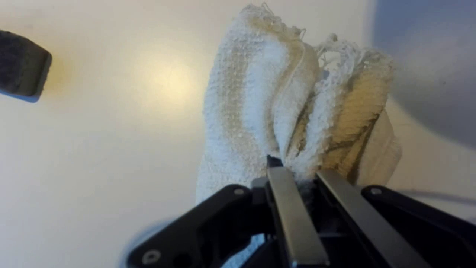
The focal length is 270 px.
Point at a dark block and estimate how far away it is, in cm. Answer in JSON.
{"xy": [22, 65], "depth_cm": 25.2}
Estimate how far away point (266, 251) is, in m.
0.087
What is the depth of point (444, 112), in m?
0.272
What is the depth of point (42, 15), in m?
0.269
